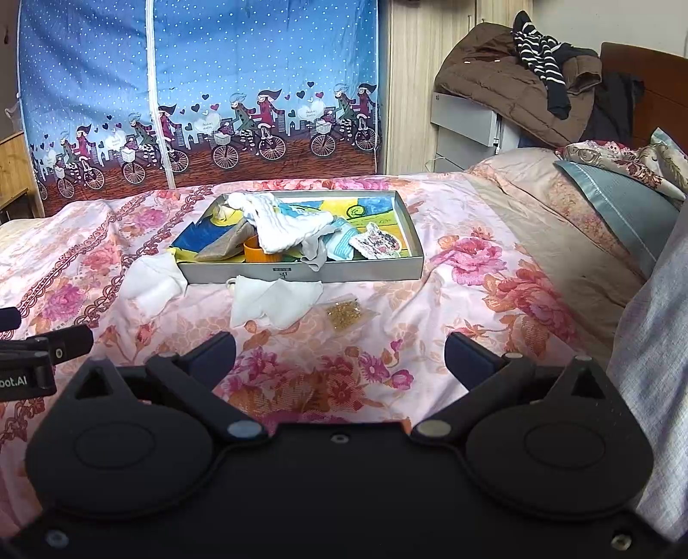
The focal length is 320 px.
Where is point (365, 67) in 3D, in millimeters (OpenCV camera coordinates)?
(62, -769, 971)

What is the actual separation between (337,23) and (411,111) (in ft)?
1.445

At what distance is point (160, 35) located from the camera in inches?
26.50

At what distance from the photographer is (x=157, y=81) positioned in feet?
2.484

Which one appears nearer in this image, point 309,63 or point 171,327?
point 171,327

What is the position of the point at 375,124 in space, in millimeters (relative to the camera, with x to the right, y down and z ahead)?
(101, -586, 1094)

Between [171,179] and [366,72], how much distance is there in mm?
779

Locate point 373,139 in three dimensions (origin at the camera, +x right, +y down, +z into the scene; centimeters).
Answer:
(9.2, -53.0, 112.2)

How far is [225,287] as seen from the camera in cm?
35.4

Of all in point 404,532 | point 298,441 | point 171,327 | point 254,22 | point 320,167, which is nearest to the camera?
point 404,532

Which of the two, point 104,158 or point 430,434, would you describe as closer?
point 430,434

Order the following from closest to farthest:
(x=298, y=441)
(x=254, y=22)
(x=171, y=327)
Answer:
(x=298, y=441) → (x=171, y=327) → (x=254, y=22)

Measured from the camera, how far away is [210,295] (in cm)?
34.6

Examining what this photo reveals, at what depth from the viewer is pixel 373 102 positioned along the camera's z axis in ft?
3.447

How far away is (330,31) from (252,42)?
0.890 feet

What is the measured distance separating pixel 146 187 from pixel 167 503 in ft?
3.826

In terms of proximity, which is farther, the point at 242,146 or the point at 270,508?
the point at 242,146

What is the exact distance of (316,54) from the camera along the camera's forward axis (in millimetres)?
896

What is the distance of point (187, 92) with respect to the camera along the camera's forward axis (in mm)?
816

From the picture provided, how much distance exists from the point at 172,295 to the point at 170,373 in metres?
0.319

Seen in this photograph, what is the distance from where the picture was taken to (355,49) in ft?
3.032

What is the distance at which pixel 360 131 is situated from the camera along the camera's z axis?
3.581ft

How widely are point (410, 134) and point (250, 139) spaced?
0.598 meters
